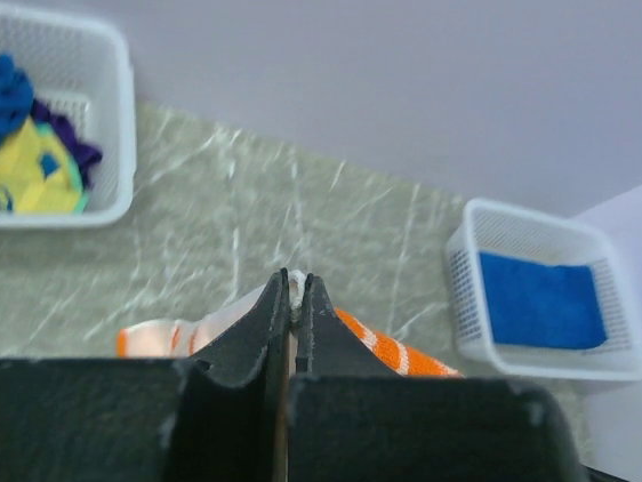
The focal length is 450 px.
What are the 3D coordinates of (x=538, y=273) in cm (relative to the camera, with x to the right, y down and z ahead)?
(38.6, 5.7, 79.1)

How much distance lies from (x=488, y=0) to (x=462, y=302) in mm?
421

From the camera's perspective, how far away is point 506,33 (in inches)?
20.22

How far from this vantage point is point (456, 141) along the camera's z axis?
0.696 meters

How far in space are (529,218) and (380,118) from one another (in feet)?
1.010

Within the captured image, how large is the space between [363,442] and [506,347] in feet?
2.504

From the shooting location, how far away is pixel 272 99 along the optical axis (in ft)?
2.057

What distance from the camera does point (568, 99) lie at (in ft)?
1.986

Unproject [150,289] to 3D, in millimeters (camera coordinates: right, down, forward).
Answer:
(-206, 58, 539)

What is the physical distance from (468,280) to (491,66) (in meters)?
0.297

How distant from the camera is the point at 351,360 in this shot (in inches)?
3.16

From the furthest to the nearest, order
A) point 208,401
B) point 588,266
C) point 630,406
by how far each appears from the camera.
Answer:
1. point 588,266
2. point 630,406
3. point 208,401

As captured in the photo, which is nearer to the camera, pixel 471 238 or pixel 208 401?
pixel 208 401

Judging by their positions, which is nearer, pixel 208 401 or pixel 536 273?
pixel 208 401

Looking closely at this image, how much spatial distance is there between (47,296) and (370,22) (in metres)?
0.477

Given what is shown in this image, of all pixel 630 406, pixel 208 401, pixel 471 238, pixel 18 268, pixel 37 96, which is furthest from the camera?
pixel 630 406

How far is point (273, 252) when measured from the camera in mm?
628

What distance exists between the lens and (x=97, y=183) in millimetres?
522

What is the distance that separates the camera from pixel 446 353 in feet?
2.268

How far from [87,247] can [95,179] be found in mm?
81

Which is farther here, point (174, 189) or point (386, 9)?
point (174, 189)

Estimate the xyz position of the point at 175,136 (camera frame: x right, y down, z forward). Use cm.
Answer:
(-20.6, -14.8, 62.9)

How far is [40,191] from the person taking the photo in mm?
464
